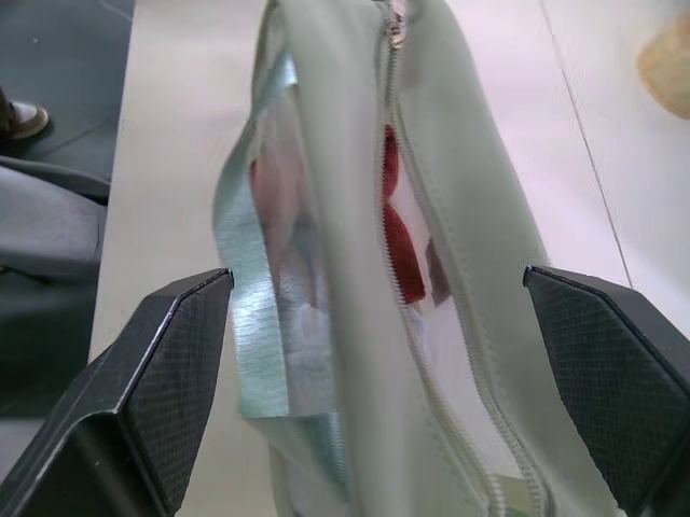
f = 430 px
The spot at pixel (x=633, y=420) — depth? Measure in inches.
Maybe 2.6in.
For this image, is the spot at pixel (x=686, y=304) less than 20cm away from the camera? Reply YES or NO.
NO
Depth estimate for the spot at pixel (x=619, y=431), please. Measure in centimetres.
Its depth is about 6.9cm.
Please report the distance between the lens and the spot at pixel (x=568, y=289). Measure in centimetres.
8.4cm or so.
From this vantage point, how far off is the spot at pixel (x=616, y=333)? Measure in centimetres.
Its depth is about 6.9cm.
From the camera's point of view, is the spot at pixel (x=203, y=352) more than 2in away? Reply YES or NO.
YES
